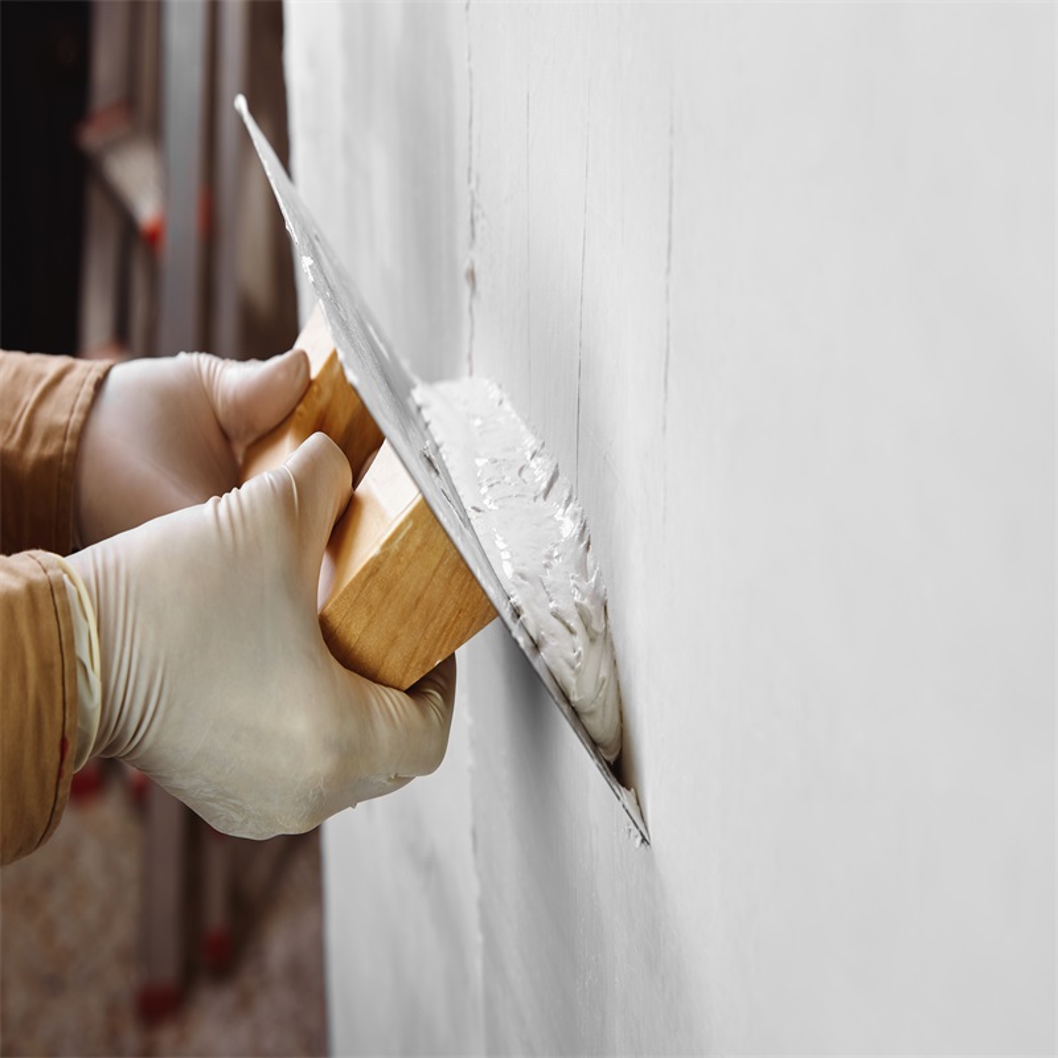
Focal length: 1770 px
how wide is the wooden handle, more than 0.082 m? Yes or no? no
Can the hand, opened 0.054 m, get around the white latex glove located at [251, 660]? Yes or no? no
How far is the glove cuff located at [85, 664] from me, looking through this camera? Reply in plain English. From the look of it, the glove cuff located at [85, 664] is 0.538 m from the camera.
